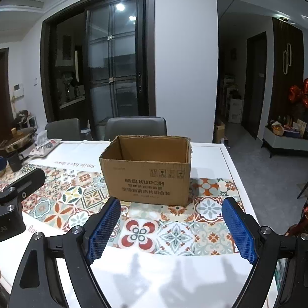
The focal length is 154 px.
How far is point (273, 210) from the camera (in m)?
1.182
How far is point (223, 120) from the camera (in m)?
3.491
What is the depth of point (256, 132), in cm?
264.5
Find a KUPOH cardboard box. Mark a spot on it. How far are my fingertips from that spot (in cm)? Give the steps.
Where the fingertips would meet: at (172, 197), depth ≈ 12.9 cm
KUPOH cardboard box: at (147, 177), depth ≈ 37.1 cm
Forward = object depth − fingertip depth = 37.1 − 12.9 = 24.2 cm
Right of the fingertips ≈ -5.9 cm
Down from the fingertips ≈ 1.6 cm
Total distance = √(forward² + right² + down²) = √(24.2² + (-5.9)² + 1.6²) = 25.0 cm
